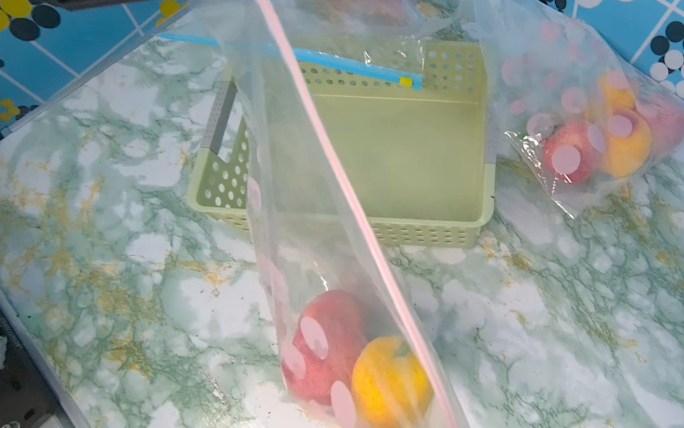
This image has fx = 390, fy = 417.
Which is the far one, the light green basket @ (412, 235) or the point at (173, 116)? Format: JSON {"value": "point at (173, 116)"}
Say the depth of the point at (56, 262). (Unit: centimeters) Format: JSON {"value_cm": 53}
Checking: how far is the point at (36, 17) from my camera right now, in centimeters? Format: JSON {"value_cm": 60}
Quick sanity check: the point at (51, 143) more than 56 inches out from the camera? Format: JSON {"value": false}
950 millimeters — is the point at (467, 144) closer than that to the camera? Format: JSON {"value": true}
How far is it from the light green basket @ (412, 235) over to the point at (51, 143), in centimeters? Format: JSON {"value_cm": 48}
